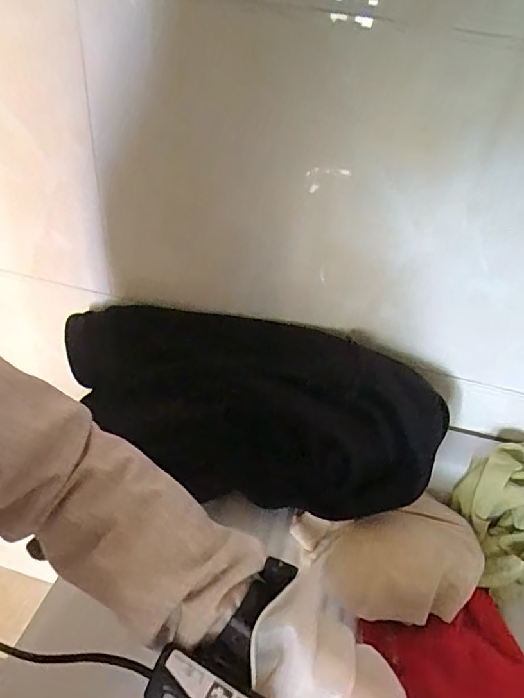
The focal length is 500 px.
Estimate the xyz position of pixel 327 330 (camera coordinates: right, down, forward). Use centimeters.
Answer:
(6.9, -1.9, 52.7)

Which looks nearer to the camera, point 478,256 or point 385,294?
point 478,256

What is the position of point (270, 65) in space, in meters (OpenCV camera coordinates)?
(0.006, -0.203, 0.357)

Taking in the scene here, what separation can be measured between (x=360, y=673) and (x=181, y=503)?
151mm

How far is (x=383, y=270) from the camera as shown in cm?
50.7

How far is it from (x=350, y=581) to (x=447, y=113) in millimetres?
431

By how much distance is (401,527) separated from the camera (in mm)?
482

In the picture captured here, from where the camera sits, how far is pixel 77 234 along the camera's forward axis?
530mm

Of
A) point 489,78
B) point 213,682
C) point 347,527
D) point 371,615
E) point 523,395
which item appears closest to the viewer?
point 213,682

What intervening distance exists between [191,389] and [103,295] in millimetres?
163

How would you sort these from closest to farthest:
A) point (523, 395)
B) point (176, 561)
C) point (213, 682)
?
point (213, 682) < point (176, 561) < point (523, 395)

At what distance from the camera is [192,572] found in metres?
0.309

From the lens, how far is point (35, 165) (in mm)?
494

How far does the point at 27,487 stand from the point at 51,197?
1.109 ft

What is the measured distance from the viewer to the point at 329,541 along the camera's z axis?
1.572 feet

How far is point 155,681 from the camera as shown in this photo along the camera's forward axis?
0.284 metres

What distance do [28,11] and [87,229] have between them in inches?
7.46

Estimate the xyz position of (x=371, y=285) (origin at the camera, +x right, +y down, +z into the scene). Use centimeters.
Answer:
(11.5, -6.6, 52.3)

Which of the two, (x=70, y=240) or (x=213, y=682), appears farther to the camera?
(x=70, y=240)

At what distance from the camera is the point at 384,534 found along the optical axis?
47.5 centimetres

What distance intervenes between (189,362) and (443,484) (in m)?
0.300

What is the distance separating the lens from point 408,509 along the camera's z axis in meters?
0.501

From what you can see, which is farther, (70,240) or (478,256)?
(70,240)
